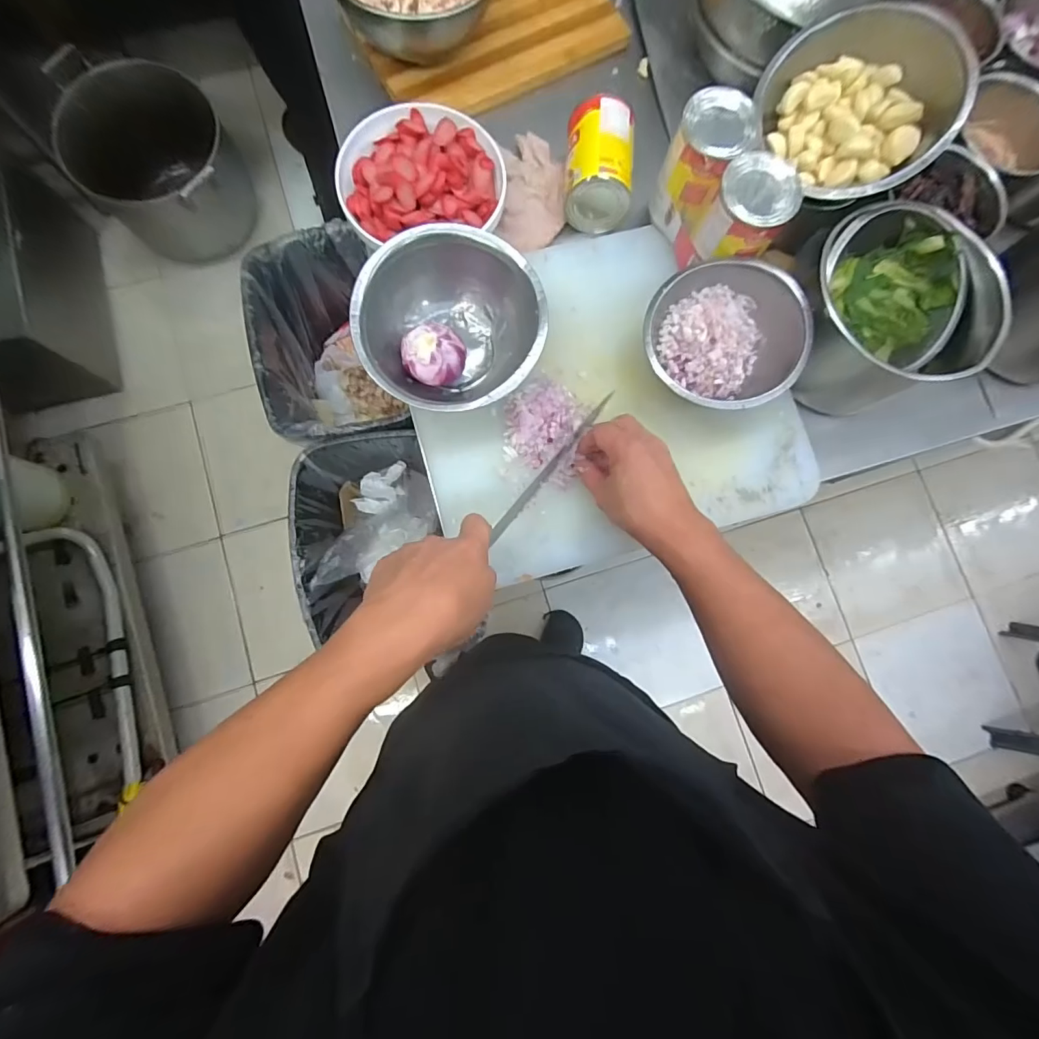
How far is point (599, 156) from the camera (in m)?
0.477
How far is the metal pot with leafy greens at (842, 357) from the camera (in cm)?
46.7
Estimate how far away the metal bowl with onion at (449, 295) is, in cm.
45.0
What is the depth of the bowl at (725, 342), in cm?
45.5
